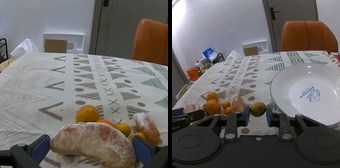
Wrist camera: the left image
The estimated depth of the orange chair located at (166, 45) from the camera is 30.0 inches.
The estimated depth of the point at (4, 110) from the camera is 9.8 inches.
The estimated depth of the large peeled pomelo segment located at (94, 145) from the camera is 5.2 inches.
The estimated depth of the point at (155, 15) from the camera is 58.6 inches.
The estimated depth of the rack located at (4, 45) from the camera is 64.4 inches.
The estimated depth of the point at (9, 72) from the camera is 15.0 inches.
